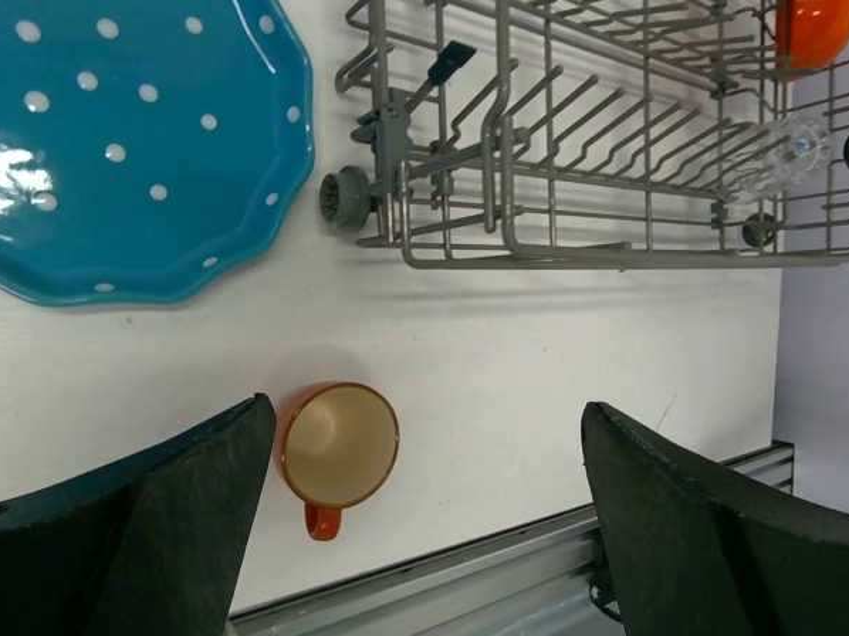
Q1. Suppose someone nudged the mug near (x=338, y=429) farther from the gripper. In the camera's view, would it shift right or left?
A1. left

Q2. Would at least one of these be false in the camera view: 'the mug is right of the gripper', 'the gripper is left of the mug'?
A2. yes

